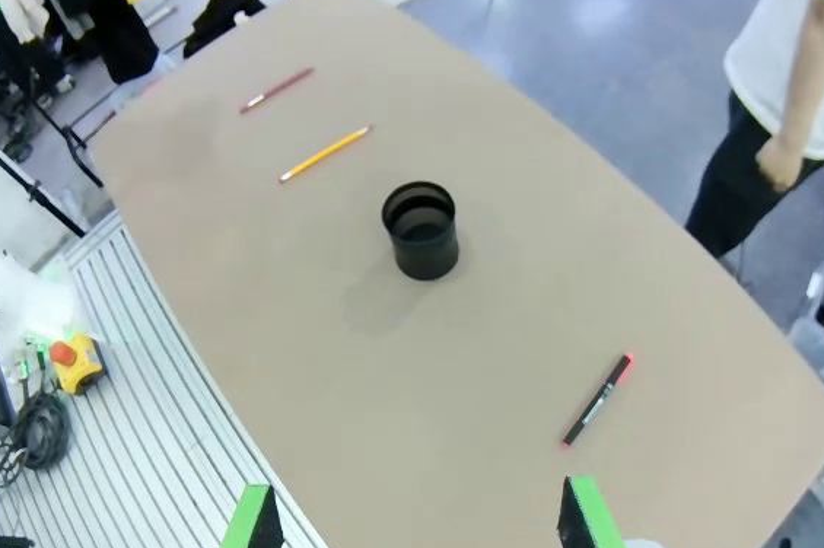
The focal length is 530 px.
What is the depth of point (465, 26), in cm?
205.7
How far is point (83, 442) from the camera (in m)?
0.795
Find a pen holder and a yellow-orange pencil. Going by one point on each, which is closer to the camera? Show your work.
Pen holder: at (419, 213), depth ~ 62.5 cm
Yellow-orange pencil: at (347, 140), depth ~ 73.9 cm
Comparison: 62.5 < 73.9
Closer: pen holder
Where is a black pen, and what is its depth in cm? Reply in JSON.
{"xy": [623, 366], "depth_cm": 58.3}
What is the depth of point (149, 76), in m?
1.789
